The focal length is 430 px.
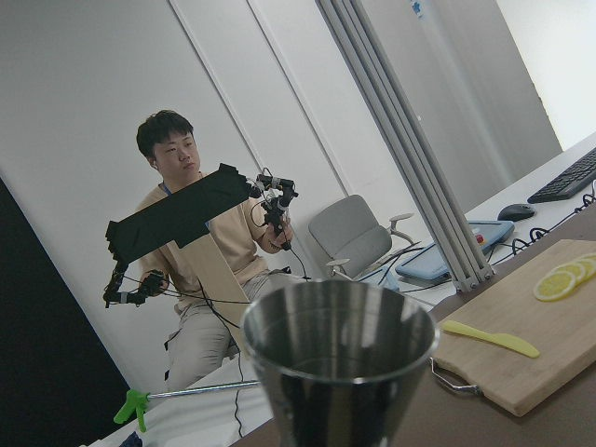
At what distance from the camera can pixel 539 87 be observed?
231.6 centimetres

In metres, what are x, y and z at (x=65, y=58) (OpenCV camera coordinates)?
(-1.240, -0.894, 2.299)

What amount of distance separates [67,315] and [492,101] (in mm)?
2638

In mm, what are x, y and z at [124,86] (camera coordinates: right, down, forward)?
(-961, -772, 2388)

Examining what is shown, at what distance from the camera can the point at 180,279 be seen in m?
1.75

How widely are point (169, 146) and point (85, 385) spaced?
4.948 ft

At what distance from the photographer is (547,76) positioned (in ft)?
7.44

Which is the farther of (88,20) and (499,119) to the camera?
(499,119)

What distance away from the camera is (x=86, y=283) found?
7.651ft

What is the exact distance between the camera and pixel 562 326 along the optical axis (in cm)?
52.8

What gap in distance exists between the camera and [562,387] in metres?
0.46

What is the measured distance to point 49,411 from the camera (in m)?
2.20

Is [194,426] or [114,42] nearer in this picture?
[194,426]

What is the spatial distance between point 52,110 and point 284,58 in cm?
133.5

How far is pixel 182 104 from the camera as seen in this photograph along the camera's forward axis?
2479mm

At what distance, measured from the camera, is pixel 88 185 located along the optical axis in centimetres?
233.9

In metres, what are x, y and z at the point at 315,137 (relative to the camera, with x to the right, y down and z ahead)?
(0.105, -0.556, 2.716)

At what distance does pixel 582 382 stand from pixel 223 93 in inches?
94.50

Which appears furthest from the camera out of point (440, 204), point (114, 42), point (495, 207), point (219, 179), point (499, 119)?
point (499, 119)

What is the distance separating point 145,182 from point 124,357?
3.172ft

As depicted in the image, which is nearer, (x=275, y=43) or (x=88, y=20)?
(x=88, y=20)

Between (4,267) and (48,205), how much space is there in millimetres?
376

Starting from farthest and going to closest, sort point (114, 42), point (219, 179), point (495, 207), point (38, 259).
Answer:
point (114, 42) → point (38, 259) → point (495, 207) → point (219, 179)
